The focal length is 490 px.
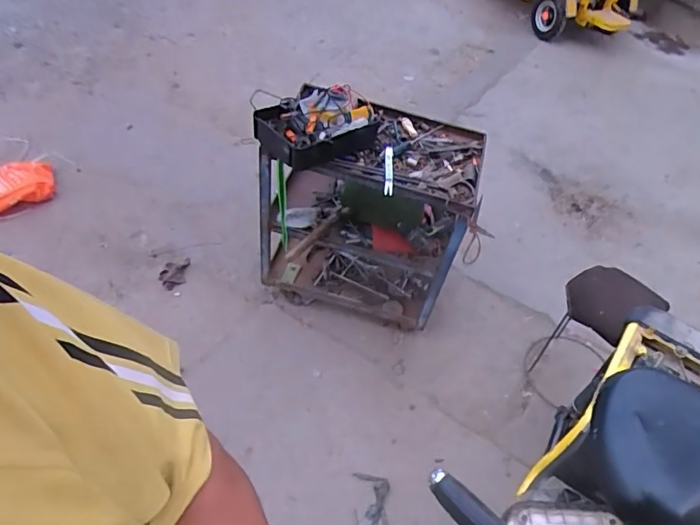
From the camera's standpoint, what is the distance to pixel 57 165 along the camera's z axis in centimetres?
211.1

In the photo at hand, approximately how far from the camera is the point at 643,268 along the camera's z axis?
2051 millimetres

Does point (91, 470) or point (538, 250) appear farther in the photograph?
point (538, 250)

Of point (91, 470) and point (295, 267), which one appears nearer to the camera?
point (91, 470)

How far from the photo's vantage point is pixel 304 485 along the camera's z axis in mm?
1460

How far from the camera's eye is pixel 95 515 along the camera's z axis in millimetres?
261

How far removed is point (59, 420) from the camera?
0.248 meters

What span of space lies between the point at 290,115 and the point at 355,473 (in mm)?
1045

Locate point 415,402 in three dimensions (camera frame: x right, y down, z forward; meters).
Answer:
(0.224, 0.473, 1.647)

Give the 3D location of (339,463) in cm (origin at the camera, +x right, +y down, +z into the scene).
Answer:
(-3.0, 60.6, 149.0)

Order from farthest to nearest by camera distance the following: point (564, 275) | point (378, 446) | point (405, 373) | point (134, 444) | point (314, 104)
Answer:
point (564, 275) → point (405, 373) → point (378, 446) → point (314, 104) → point (134, 444)

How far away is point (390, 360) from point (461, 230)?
57.3 centimetres

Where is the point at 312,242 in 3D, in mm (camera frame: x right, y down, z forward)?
(-114, -63, 1529)

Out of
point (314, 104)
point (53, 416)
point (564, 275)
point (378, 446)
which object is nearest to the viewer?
point (53, 416)

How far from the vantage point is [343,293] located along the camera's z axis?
71.50 inches

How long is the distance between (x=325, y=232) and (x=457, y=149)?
491mm

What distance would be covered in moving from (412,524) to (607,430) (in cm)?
69.5

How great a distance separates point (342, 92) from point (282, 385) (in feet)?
3.111

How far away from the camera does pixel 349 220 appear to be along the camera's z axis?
1.593m

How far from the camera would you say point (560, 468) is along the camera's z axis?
3.653 feet

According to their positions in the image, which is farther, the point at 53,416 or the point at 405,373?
the point at 405,373

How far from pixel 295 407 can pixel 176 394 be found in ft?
4.211

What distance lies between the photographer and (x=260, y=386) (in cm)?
165.0
